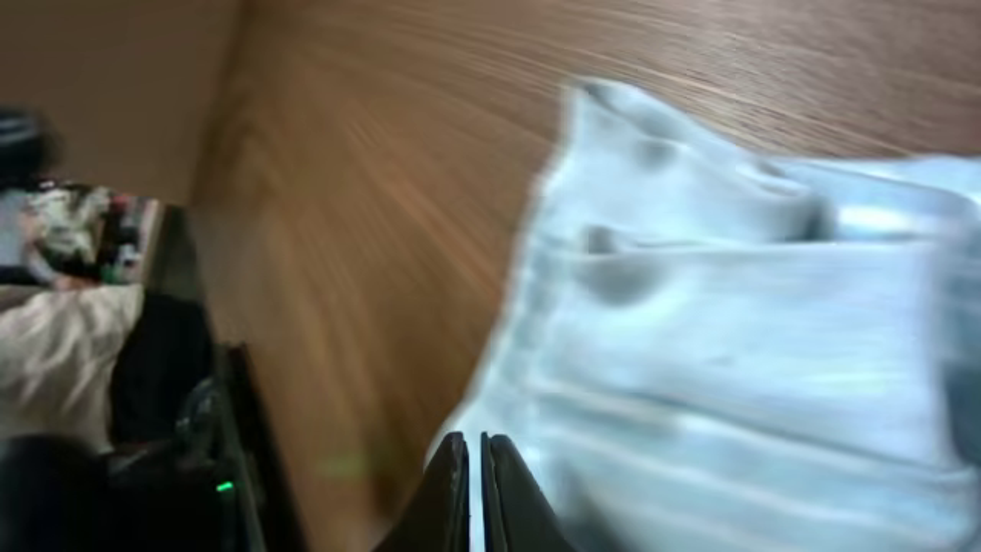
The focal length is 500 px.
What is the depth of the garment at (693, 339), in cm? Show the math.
Actual span ≈ 12.5 cm
Edges: (513, 279), (947, 425)
Apparent span = √((947 - 513)² + (425 - 279)²) = 458 px
Distance from the camera = focal length · actual span / apparent span = 500 · 12.5 / 458 = 13.6 cm
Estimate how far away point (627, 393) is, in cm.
14.3
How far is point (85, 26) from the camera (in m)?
0.570
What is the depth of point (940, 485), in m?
0.094
